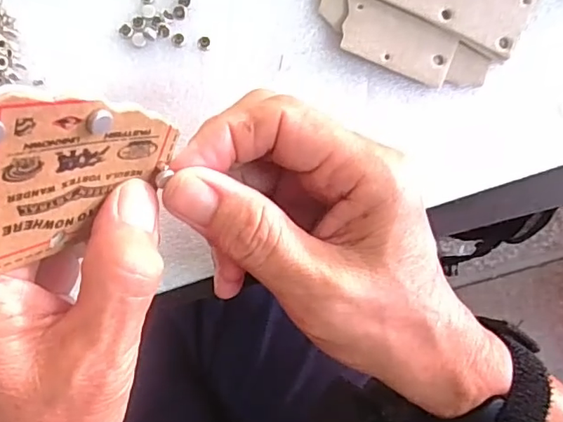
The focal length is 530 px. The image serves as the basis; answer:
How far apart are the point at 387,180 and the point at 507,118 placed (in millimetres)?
124

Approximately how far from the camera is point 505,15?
26.7 centimetres

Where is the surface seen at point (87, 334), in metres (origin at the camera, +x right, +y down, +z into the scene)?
(-0.057, 0.036, 0.147)

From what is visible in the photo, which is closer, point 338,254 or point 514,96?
point 338,254

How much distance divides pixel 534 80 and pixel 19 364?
254 mm

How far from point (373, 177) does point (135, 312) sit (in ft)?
0.279

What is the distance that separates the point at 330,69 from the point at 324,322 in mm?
137

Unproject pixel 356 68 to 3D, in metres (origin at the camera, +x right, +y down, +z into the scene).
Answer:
(0.034, -0.067, 0.262)

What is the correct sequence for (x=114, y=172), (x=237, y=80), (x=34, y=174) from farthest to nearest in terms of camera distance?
1. (x=237, y=80)
2. (x=114, y=172)
3. (x=34, y=174)

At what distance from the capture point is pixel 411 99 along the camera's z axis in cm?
26.3

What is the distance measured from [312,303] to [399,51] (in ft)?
0.473

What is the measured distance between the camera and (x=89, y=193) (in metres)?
0.155

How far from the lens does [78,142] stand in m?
0.139

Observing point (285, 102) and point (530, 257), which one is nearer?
point (285, 102)

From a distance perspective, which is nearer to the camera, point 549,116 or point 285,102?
point 285,102

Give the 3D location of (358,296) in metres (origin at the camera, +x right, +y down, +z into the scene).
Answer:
(0.023, 0.028, 0.170)

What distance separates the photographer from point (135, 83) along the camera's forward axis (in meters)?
0.251

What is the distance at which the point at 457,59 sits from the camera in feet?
0.869

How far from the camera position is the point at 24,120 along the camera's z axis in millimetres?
121

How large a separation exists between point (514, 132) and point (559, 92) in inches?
1.11

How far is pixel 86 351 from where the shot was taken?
0.147 m

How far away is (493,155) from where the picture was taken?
0.269m

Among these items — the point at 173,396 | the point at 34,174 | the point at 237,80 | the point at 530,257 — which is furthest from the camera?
the point at 530,257
